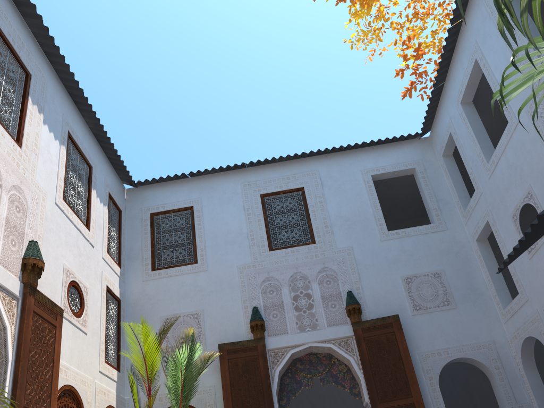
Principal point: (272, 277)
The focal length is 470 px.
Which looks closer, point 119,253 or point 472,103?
point 472,103

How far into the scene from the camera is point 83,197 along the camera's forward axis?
5.42 meters

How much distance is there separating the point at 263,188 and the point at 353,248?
5.31 ft

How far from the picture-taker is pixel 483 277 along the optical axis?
5894 millimetres

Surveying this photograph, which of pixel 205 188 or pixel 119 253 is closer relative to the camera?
pixel 119 253

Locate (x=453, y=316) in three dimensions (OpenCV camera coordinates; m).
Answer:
(2.23, 0.48, 5.70)

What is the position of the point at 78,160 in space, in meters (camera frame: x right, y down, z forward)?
(-2.27, -1.38, 5.47)

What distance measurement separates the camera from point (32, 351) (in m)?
3.66

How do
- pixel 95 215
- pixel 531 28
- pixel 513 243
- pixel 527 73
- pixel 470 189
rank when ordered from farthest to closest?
pixel 470 189 → pixel 95 215 → pixel 513 243 → pixel 531 28 → pixel 527 73

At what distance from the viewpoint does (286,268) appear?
20.3 feet

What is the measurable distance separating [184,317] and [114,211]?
1812 millimetres

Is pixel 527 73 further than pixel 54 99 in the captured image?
No

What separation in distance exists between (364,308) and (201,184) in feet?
10.1

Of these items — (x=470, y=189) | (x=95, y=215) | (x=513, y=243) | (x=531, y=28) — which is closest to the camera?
(x=531, y=28)

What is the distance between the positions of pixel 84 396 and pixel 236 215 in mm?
3220

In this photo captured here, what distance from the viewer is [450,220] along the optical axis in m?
6.30

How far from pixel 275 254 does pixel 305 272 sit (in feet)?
1.61

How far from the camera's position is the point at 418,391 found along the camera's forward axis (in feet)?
17.1

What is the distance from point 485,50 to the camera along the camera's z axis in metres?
4.94

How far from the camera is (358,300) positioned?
232 inches

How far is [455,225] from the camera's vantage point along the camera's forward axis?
6260 mm

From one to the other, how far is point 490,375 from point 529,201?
2074 mm

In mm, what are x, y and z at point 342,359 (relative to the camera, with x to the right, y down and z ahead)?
(877, 1012, 5752)
